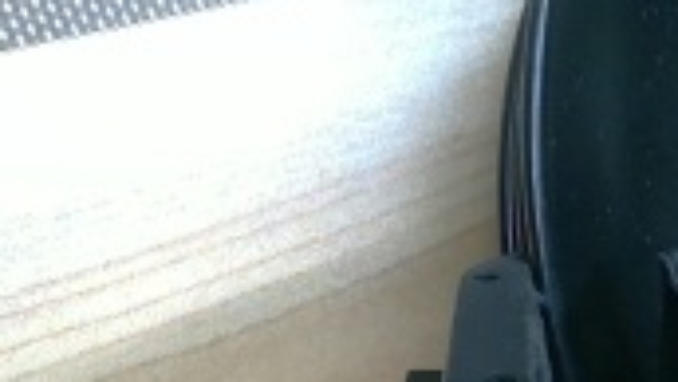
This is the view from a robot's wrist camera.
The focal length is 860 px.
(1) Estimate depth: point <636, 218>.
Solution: Depth: 121 millimeters.
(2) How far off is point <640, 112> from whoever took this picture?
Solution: Estimated at 129 millimeters.
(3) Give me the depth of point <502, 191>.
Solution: 136 millimeters from the camera.
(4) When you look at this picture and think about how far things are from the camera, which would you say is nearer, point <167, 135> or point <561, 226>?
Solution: point <561, 226>
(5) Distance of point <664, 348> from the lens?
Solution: The camera is 96 millimeters from point <664, 348>.
